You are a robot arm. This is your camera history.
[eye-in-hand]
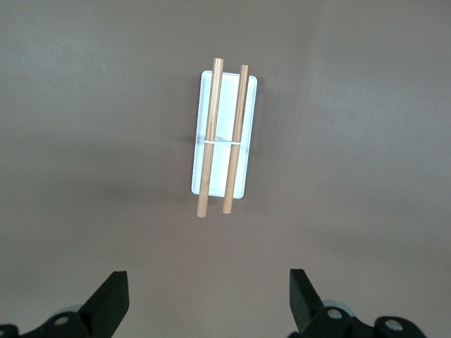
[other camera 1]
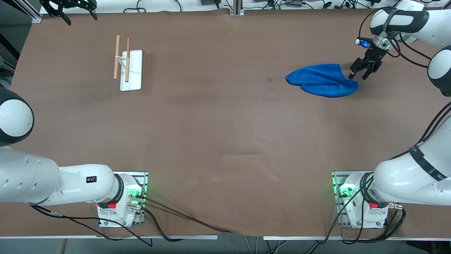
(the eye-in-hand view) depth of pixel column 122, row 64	51.0 centimetres
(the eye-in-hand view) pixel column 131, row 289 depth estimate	59.5 centimetres
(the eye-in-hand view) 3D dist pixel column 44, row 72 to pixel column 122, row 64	14.9 centimetres
